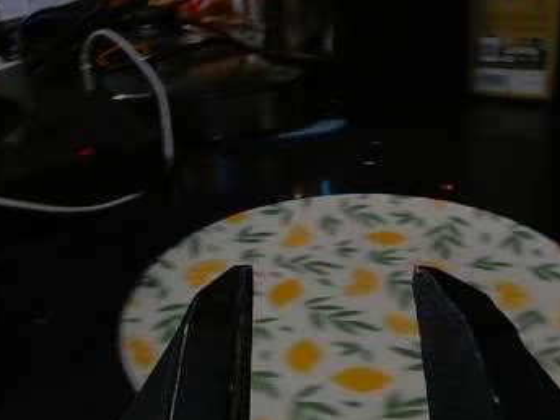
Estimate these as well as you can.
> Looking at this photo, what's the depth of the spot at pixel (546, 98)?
19.3 in
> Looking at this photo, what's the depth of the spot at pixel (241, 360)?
3.2 in
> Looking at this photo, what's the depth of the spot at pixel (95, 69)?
20.9 in
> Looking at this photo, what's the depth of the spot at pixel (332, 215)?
13.2 in
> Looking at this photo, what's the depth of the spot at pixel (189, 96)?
18.3 in
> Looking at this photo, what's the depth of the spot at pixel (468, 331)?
3.4 in
